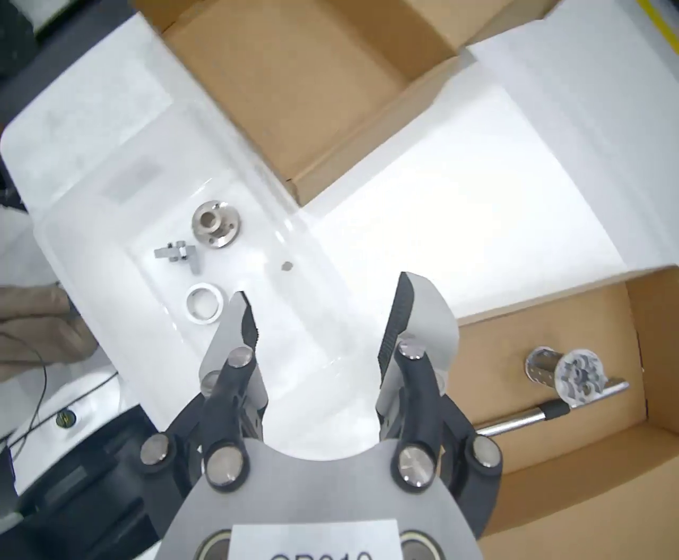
**To pick up the round flange seen at (215, 222), how wide is it across?**
around 2.0 inches

**If I'm looking through this camera, how far away is the round flange seen at (215, 222)?**
around 11.6 inches

